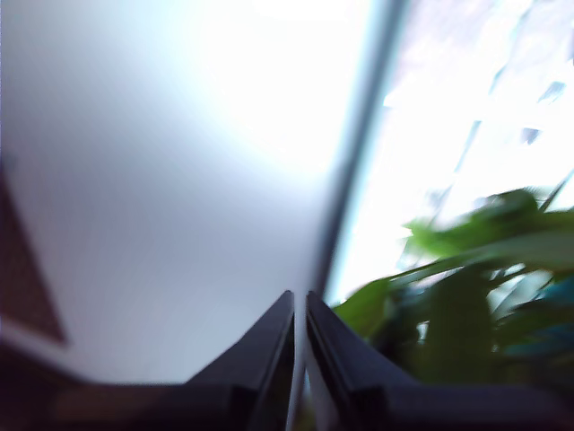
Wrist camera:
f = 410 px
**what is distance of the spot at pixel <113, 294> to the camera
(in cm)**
Approx. 22.1 cm.

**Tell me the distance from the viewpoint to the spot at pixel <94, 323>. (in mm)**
Approx. 244 mm.

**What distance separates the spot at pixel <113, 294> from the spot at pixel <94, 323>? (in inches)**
Approx. 1.5 in.

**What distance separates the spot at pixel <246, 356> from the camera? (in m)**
Approx. 0.089 m.

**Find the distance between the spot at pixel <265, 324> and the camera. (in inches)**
Approx. 4.1 in.

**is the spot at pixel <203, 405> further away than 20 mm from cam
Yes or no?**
Yes.

